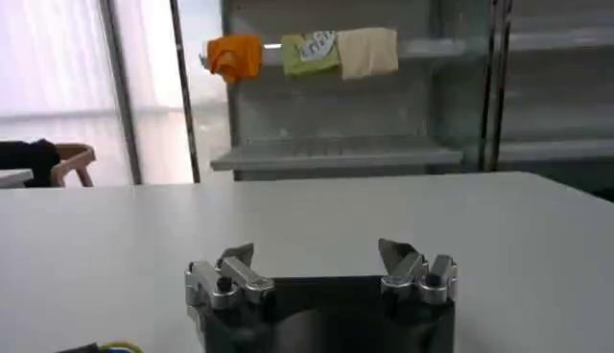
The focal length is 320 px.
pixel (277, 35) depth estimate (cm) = 143.3
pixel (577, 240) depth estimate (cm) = 32.3
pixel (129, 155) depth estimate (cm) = 183.7
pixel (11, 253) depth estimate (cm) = 35.8
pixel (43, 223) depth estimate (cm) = 44.7
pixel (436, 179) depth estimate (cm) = 57.2
